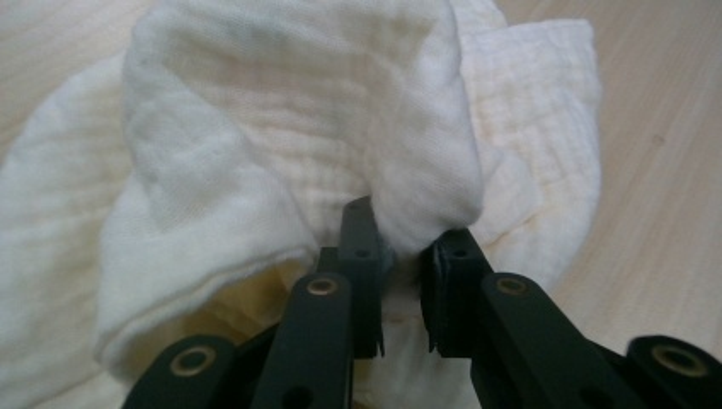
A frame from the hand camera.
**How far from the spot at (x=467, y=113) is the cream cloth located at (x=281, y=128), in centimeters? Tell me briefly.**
Straight-line distance, the cream cloth located at (x=281, y=128) to the spot at (x=467, y=113): 5.4 cm.

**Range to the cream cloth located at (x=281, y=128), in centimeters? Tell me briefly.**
Looking through the camera, the cream cloth located at (x=281, y=128) is about 11.1 cm away.

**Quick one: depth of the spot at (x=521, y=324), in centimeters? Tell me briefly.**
The distance between the lens and the spot at (x=521, y=324) is 6.0 cm.

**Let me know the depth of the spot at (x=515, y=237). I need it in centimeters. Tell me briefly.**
Along the camera's viewing axis, the spot at (x=515, y=237) is 10.1 cm out.

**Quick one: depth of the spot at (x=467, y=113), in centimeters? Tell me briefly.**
The camera sees the spot at (x=467, y=113) at a depth of 9.1 cm.

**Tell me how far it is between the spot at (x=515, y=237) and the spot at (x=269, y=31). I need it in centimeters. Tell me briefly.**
The Euclidean distance from the spot at (x=515, y=237) to the spot at (x=269, y=31) measures 8.7 cm.

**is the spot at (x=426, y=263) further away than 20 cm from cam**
No

